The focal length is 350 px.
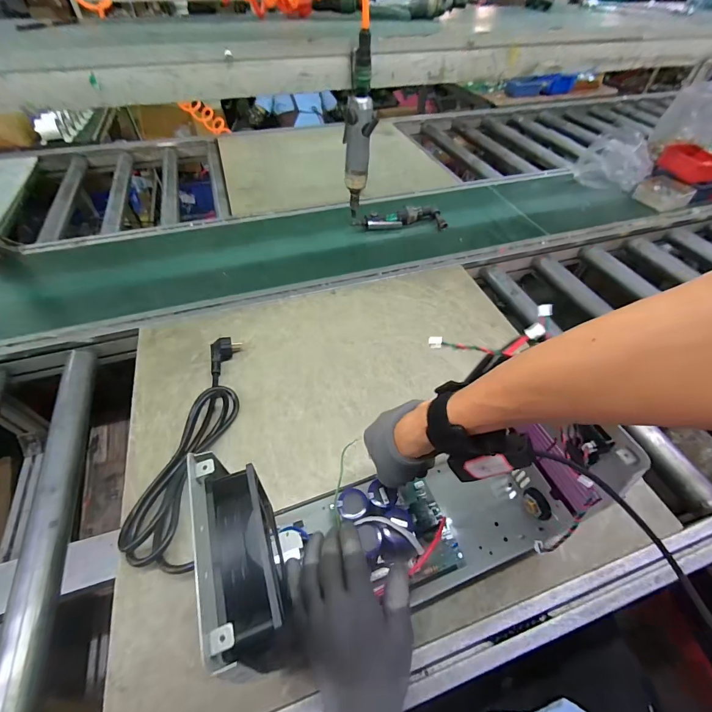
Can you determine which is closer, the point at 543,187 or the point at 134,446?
the point at 134,446

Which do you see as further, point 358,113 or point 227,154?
point 227,154

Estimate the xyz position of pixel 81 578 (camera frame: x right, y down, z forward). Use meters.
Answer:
(-0.494, 0.400, 0.628)

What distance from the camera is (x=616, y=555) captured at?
0.436 meters

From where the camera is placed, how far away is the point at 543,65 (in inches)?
23.24

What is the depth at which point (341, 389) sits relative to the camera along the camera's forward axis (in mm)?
587

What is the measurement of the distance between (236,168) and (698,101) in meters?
1.446

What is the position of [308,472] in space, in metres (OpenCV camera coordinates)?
(-0.068, 0.167, 0.501)

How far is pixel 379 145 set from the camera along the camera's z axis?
1.329 m

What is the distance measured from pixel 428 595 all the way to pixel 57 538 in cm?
48.7

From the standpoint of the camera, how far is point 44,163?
121.9 cm

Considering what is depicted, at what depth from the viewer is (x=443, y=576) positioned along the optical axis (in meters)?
0.410

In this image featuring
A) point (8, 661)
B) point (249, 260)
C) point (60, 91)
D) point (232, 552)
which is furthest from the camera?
point (249, 260)

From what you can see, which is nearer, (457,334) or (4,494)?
(457,334)

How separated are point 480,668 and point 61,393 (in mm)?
728

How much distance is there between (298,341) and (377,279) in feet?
0.804

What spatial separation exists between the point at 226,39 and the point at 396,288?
1.568 feet

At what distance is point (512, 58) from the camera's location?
56.8cm

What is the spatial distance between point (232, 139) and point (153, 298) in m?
0.865

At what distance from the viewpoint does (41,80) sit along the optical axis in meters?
0.423

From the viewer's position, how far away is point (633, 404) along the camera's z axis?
0.622ft

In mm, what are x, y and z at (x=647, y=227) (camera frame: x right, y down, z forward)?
(831, -366, 994)

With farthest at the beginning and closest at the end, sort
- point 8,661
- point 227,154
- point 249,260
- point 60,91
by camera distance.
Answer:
point 227,154
point 249,260
point 60,91
point 8,661
